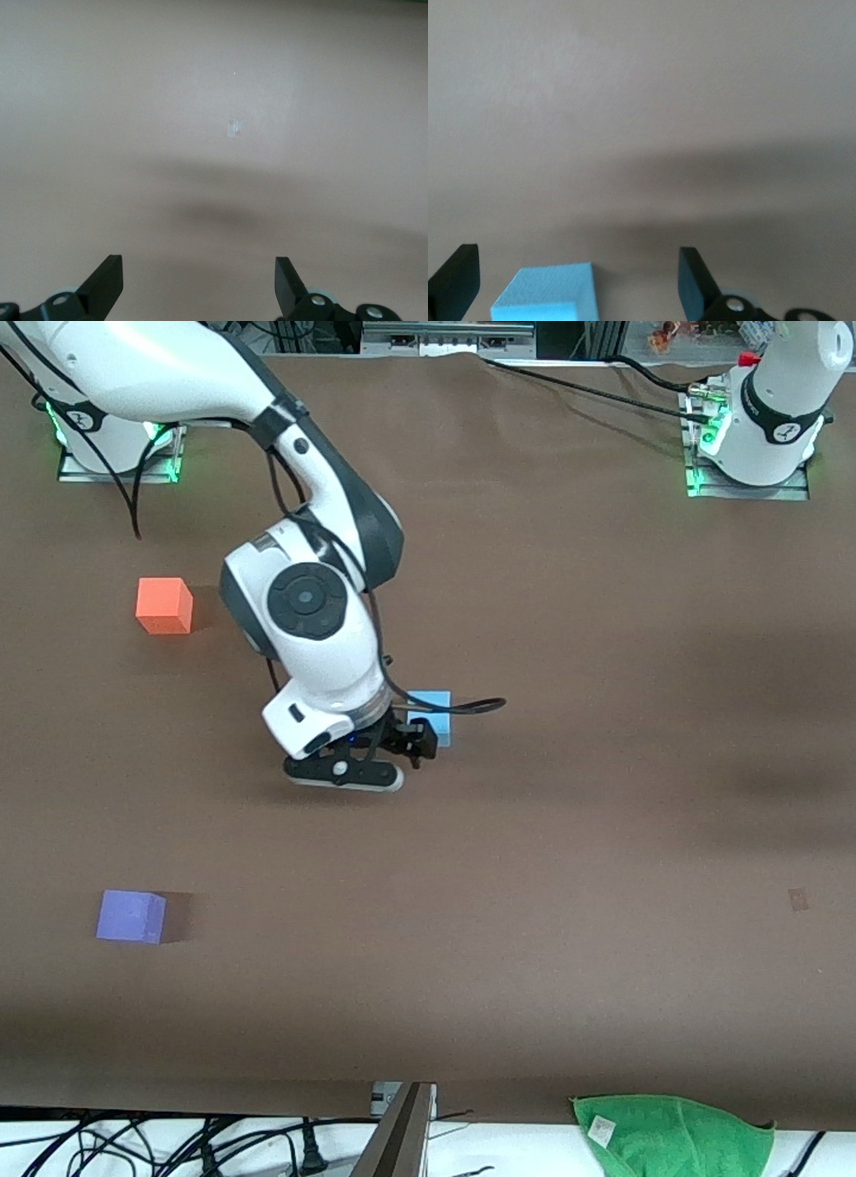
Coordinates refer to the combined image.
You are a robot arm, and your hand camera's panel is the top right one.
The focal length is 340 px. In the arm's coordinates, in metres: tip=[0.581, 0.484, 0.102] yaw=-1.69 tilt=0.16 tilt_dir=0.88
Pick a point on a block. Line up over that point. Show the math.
Block: pixel (546, 303)
Spot straight below the gripper: (608, 200)
Gap right in the image ≈ -0.034 m
Gap up in the image ≈ -0.053 m
Image right, in the arm's axes = (cos(yaw), sin(yaw)) = (cos(-1.69), sin(-1.69)) = (-0.119, -0.993)
Image up, in the arm's axes = (-sin(yaw), cos(yaw)) = (0.993, -0.119)
Move = gap right × image right + gap up × image up = -0.034 × (-0.119, -0.993) + (-0.053) × (0.993, -0.119) = (-0.049, 0.040) m
New position = tip + move = (0.581, 0.484) + (-0.049, 0.040) = (0.532, 0.524) m
Distance to move = √((-0.049)² + 0.040²) = 0.063 m
Lined up before moving (within 0.02 m)? 0.063 ≥ 0.02, so no
